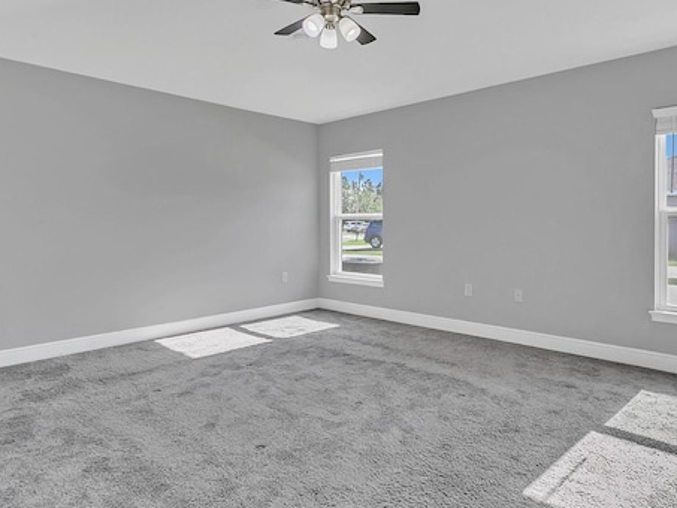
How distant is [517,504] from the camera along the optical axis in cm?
184

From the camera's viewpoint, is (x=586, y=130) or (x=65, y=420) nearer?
(x=65, y=420)

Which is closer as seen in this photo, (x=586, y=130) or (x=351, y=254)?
(x=586, y=130)

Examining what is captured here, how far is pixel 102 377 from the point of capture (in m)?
3.68

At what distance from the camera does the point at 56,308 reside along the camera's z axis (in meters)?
4.28

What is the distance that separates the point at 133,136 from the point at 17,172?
98 centimetres

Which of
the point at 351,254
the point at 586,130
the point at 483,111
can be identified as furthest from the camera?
the point at 351,254

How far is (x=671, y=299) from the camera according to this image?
3306 millimetres

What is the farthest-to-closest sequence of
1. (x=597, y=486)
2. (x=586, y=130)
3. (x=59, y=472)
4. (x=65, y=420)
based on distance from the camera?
(x=586, y=130)
(x=65, y=420)
(x=59, y=472)
(x=597, y=486)

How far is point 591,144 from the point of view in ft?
11.9

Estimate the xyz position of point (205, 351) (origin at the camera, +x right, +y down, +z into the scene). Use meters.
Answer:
(-1.15, 0.85, 4.27)

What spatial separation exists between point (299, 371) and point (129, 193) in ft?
8.06

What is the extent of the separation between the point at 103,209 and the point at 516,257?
12.7 ft

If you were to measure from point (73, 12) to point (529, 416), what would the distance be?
373 cm

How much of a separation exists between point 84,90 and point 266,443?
359 centimetres

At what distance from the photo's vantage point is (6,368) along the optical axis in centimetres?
399

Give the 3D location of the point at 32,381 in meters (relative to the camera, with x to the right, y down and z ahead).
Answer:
(-2.18, 0.91, 3.65)

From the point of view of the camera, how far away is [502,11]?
272cm

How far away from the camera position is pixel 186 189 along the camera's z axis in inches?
196

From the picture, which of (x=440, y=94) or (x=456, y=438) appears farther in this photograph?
(x=440, y=94)

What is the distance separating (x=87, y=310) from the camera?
175 inches

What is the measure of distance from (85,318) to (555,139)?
14.8 feet

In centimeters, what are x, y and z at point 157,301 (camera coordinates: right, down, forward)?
(-177, 45, 484)
